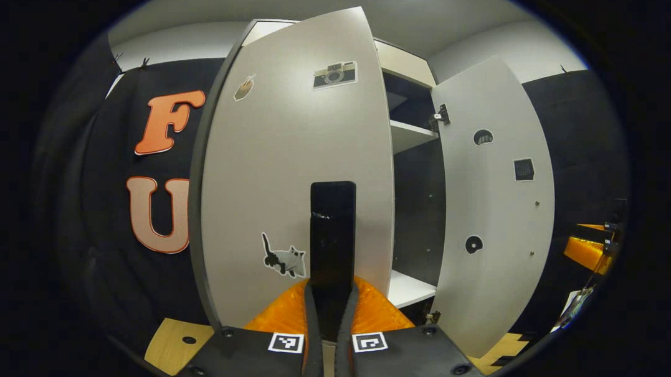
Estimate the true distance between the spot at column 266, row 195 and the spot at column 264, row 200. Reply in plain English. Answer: Straight line: 5 millimeters.
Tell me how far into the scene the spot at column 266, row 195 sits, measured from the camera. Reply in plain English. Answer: Roughly 138 millimeters.
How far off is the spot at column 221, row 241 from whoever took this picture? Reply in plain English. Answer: Approximately 140 millimeters.
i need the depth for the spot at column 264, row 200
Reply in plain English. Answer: The depth is 138 millimeters.
